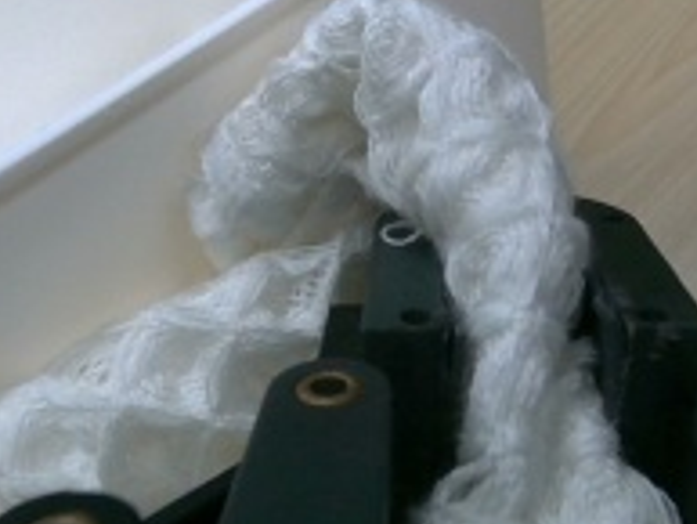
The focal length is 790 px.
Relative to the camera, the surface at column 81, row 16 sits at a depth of 32.4 cm.
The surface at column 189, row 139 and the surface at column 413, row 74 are 3.3 cm apart.
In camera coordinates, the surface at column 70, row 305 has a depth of 11.1 cm.
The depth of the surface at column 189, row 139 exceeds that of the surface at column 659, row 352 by 3.3 cm.
